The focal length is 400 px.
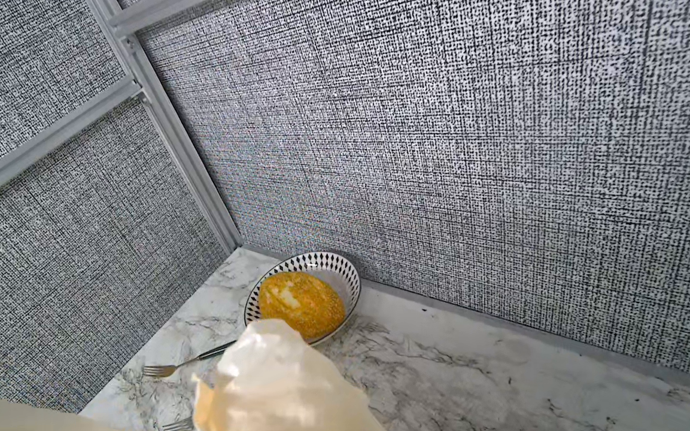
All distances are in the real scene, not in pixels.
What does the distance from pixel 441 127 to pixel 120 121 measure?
0.588 metres

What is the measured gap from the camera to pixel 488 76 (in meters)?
0.416

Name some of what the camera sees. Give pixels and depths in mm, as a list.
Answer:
- slim silver metal fork (189, 363): 677 mm

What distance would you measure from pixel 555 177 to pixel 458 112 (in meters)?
0.108

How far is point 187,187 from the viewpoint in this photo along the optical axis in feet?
2.753

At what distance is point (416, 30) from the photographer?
432 millimetres

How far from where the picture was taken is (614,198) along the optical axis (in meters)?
0.414

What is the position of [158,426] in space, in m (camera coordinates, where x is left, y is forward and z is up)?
(0.304, 0.585, -0.322)

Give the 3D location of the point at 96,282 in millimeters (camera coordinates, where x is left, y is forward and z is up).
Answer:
(488, 706, -121)

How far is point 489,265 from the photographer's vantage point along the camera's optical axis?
0.543 m

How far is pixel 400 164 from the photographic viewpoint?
53.6 centimetres

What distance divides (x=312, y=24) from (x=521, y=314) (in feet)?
1.406

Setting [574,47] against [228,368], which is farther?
[574,47]

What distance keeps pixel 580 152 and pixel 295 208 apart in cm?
43.3

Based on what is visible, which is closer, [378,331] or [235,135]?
[378,331]

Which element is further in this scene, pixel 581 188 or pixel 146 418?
pixel 146 418

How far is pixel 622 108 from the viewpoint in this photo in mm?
371

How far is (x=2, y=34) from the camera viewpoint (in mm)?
566
